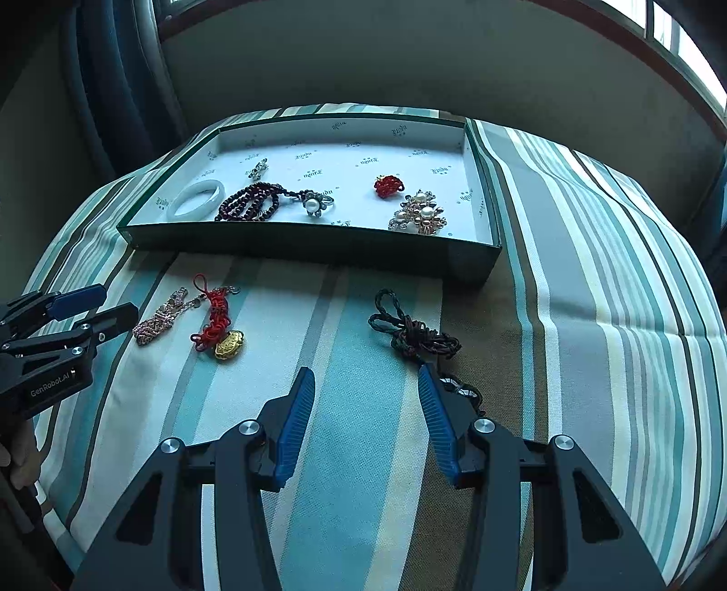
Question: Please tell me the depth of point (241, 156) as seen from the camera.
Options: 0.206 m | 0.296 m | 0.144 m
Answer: 0.296 m

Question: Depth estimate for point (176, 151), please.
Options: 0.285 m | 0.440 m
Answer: 0.440 m

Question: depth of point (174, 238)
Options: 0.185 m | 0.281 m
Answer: 0.185 m

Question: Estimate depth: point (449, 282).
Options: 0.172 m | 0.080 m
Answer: 0.172 m

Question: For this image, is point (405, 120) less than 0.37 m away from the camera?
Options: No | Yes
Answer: Yes

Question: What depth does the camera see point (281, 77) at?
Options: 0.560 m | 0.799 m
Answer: 0.560 m

